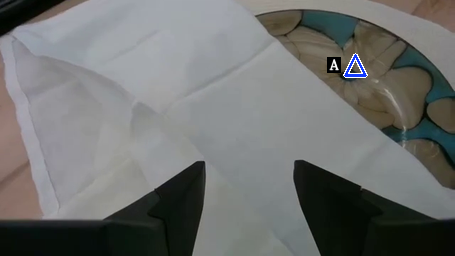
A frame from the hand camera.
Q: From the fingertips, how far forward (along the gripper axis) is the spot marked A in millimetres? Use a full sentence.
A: The along-axis distance from the fingertips to the spot marked A works out to 124 millimeters.
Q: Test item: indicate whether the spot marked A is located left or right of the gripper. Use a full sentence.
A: With the gripper as reference, the spot marked A sits to the right.
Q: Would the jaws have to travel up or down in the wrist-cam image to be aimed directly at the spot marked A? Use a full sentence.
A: To aim directly at the spot marked A, the end effector must shift, in its own camera frame, up.
